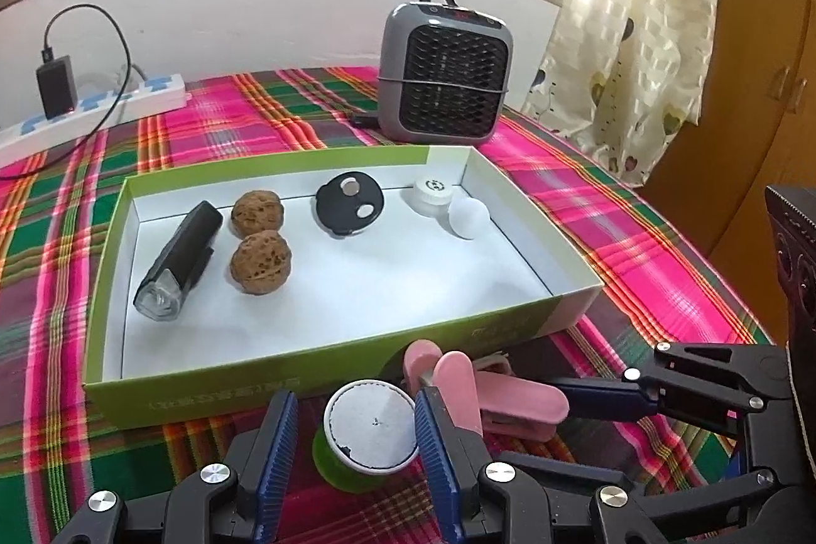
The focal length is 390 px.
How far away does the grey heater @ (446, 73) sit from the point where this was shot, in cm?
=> 28 centimetres.
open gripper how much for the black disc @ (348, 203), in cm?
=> 4 centimetres.
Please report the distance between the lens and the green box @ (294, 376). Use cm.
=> 14 centimetres.
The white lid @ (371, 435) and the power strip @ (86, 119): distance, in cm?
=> 42 centimetres.
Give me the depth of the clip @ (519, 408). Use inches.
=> 5 inches.
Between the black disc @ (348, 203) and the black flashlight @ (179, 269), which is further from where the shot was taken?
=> The black disc.
